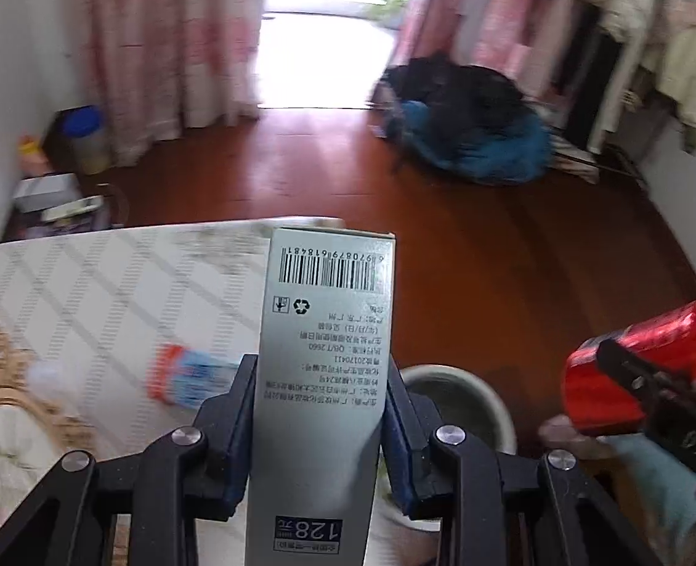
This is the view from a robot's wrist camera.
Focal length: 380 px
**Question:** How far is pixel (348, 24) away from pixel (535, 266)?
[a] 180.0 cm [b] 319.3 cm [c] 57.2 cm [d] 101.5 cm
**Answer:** [a] 180.0 cm

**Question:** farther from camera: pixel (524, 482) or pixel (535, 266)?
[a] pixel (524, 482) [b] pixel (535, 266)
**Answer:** [b] pixel (535, 266)

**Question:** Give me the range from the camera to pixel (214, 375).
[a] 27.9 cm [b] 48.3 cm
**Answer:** [a] 27.9 cm

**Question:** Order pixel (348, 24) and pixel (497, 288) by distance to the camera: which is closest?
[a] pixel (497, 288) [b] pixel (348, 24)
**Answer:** [a] pixel (497, 288)

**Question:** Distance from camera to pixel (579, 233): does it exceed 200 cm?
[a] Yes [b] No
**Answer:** [b] No

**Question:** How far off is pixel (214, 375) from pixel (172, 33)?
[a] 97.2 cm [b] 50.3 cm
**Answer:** [a] 97.2 cm

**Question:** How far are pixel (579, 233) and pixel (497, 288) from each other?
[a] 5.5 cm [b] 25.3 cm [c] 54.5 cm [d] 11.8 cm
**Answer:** [c] 54.5 cm

